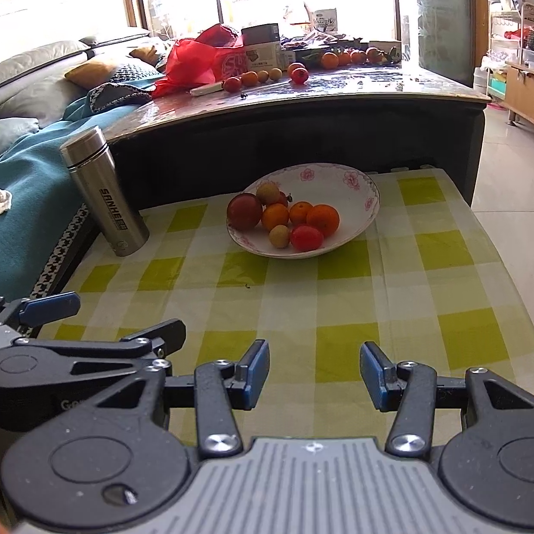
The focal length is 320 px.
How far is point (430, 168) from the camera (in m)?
0.43
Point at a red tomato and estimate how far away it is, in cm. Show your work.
Location: (306, 236)
Endpoints: (291, 243), (321, 233)
Size in pixels = sqrt((321 - 291)^2 + (243 - 233)^2) = 32 px
Physical size ≈ 3.4 cm
Distance from the camera = focal length * physical size / size in pixels = 320 * 3.4 / 32 = 34.0 cm
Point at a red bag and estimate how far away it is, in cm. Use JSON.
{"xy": [198, 64], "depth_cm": 56.4}
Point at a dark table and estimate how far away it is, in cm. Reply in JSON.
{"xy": [353, 99], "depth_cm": 36.5}
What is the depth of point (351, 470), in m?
0.05
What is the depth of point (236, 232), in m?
0.36
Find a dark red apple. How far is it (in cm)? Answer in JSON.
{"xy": [244, 210], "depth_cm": 35.5}
